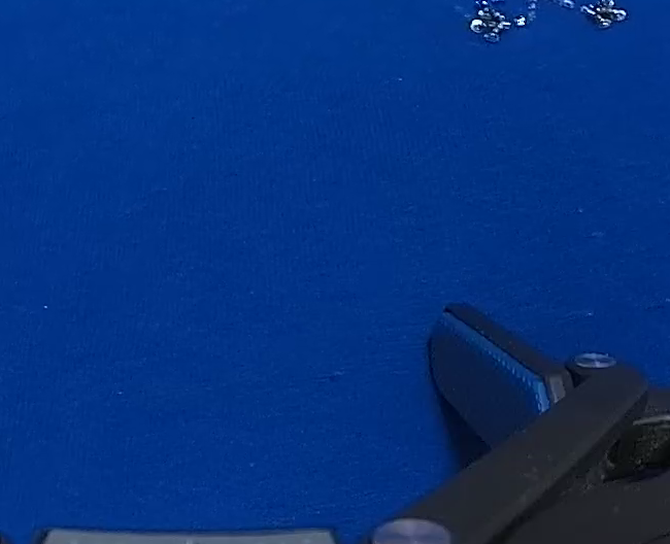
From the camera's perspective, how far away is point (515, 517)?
0.073 metres

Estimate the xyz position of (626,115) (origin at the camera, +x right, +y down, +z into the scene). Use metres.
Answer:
(0.075, -0.036, 0.183)

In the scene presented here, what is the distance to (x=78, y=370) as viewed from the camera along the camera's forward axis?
16.7cm

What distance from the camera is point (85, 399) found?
0.163m

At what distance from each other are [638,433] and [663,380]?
5.8cm

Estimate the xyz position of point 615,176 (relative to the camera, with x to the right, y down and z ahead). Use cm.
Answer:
(6.7, -2.0, 17.5)

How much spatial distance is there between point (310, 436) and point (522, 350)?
0.052 m

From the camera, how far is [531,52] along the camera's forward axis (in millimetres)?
199

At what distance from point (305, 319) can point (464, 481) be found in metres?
0.093

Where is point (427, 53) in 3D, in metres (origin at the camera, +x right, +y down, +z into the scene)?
(0.026, -0.058, 0.203)

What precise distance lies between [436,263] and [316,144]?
0.149 feet

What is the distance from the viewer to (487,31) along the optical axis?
0.203 meters

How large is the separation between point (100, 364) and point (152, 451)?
2.5 centimetres

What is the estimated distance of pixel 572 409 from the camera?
0.093 meters

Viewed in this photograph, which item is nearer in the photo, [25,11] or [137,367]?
[137,367]

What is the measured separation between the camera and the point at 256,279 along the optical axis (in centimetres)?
17.4

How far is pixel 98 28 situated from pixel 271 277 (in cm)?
11.2

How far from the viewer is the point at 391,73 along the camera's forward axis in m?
0.201

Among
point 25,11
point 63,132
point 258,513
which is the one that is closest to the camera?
point 258,513

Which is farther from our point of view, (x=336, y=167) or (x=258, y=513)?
(x=336, y=167)

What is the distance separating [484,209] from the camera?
0.175 meters

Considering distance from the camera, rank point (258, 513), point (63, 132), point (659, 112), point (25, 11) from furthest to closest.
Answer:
point (25, 11) → point (63, 132) → point (659, 112) → point (258, 513)

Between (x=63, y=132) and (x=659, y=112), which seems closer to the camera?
(x=659, y=112)
